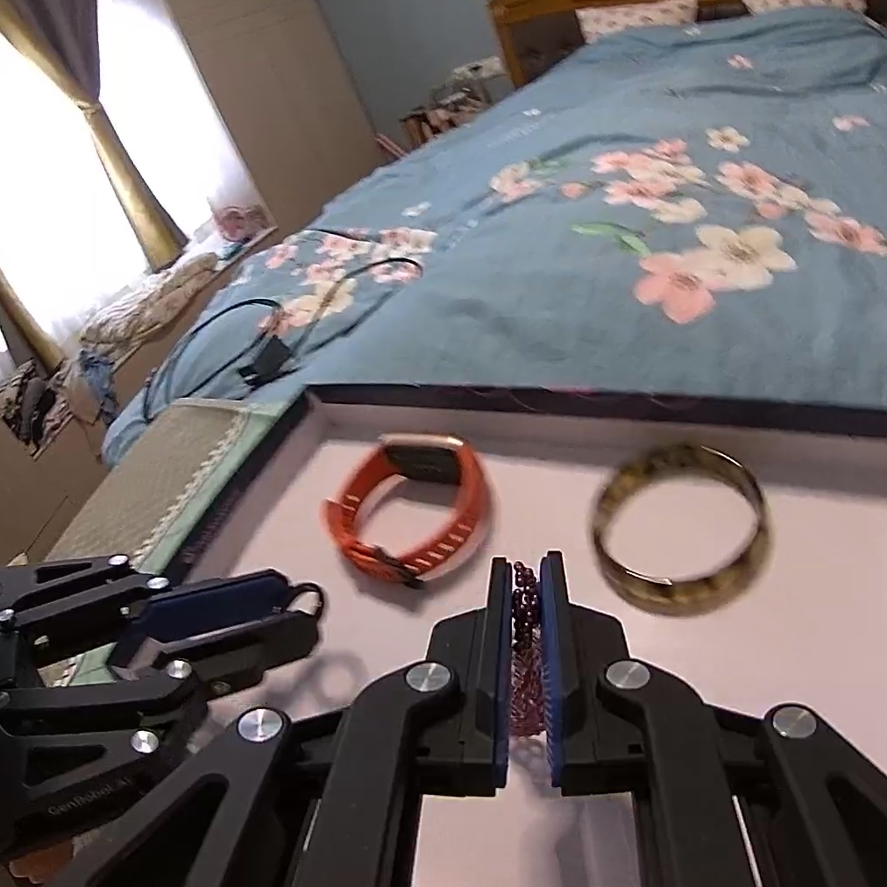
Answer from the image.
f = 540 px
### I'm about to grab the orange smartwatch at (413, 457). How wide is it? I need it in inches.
I'd say 2.6 in.

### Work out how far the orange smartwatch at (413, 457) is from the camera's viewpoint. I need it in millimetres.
I'd say 225 mm.

